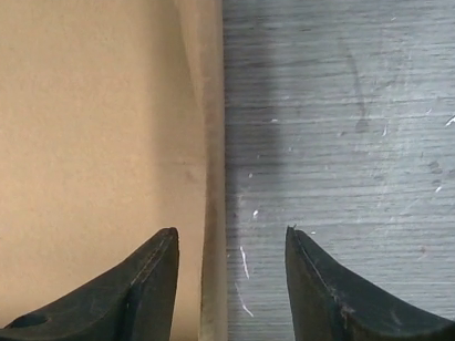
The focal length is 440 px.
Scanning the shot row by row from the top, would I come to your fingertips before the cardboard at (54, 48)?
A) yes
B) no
B
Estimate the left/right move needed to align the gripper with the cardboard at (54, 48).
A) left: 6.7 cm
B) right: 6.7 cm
A
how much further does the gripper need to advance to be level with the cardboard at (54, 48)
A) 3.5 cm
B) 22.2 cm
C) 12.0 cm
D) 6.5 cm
D
